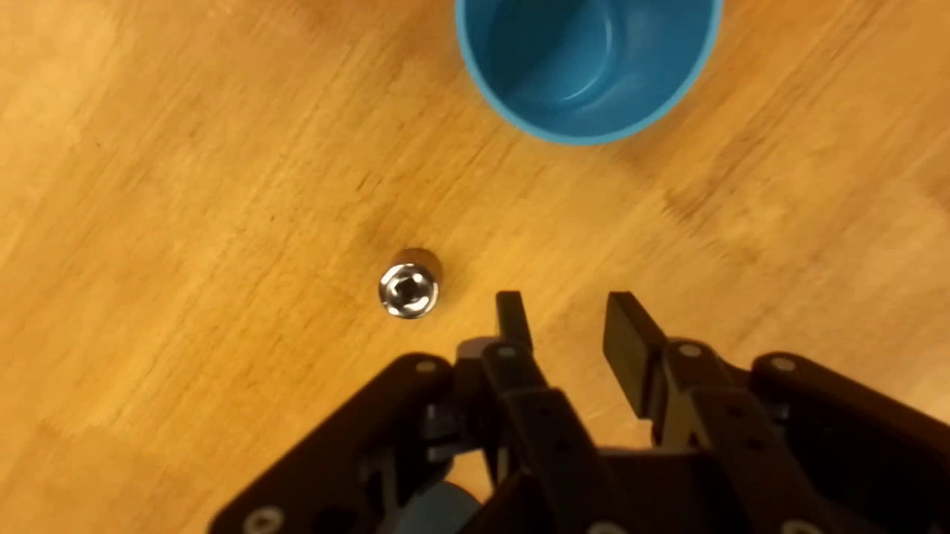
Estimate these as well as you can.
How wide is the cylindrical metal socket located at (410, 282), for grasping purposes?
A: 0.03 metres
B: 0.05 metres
A
